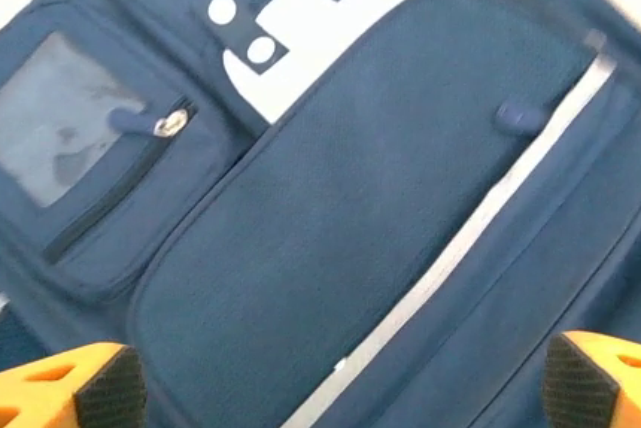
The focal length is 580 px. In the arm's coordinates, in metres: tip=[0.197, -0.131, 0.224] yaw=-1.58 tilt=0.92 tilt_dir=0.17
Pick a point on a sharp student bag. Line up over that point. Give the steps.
Sharp student bag: at (319, 142)
Where the gripper would land: (420, 399)
Gap right in the picture: about -0.043 m
Gap up in the picture: about 0.118 m
Picture right, in the arm's axes = (cos(yaw), sin(yaw)) = (cos(-1.58), sin(-1.58)) = (-0.009, -1.000)
Picture up, in the arm's axes = (-sin(yaw), cos(yaw)) = (1.000, -0.009)
Move = gap right * picture right + gap up * picture up = -0.043 * (-0.009, -1.000) + 0.118 * (1.000, -0.009) = (0.118, 0.042) m
Goal = tip + move = (0.197, -0.131) + (0.118, 0.042) = (0.315, -0.089) m
Length of the move = sqrt(0.118^2 + 0.042^2) = 0.125 m
Lined up before the move (within 0.02 m)? 0.125 >= 0.02, so no
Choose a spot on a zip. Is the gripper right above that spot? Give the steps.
Zip: at (167, 127)
Where the gripper would land: (420, 399)
Gap right in the picture: about -0.127 m
Gap up in the picture: about 0.134 m
Picture right, in the arm's axes = (cos(yaw), sin(yaw)) = (cos(-1.58), sin(-1.58)) = (-0.009, -1.000)
Picture up, in the arm's axes = (-sin(yaw), cos(yaw)) = (1.000, -0.009)
Move = gap right * picture right + gap up * picture up = -0.127 * (-0.009, -1.000) + 0.134 * (1.000, -0.009) = (0.135, 0.126) m
Goal = tip + move = (0.197, -0.131) + (0.135, 0.126) = (0.332, -0.005) m
Length of the move = sqrt(0.135^2 + 0.126^2) = 0.185 m
Lined up (within 0.02 m)? 0.185 >= 0.02, so no
